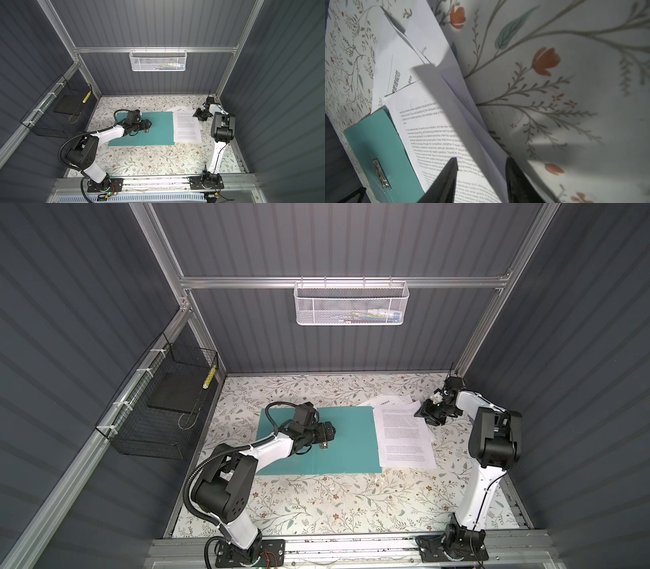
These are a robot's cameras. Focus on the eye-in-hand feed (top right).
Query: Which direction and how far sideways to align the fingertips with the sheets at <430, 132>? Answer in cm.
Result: Approximately 6.5 cm to the left.
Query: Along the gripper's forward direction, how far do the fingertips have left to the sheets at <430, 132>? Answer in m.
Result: That'd be 0.054 m.
